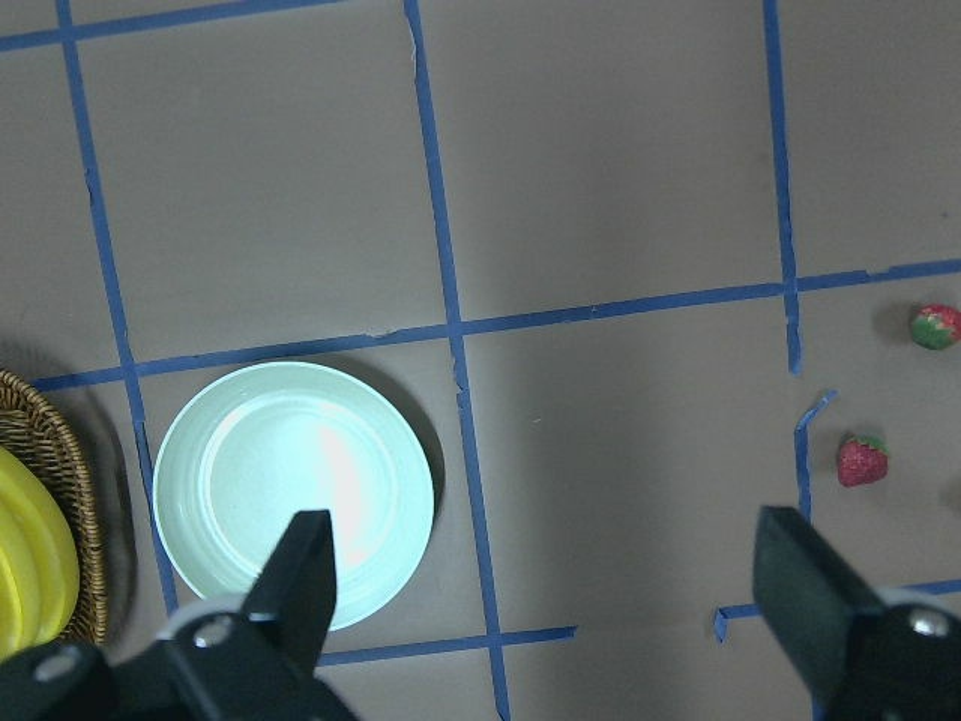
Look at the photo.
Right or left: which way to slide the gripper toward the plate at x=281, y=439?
left
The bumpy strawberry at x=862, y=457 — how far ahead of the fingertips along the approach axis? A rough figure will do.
approximately 32 centimeters
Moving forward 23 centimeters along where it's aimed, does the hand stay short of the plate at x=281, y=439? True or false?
true
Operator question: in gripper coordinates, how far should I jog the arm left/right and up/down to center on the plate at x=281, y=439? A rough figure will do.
17 centimeters left, 9 centimeters down
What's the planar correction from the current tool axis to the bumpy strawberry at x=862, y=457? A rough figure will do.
24 centimeters right, 10 centimeters down
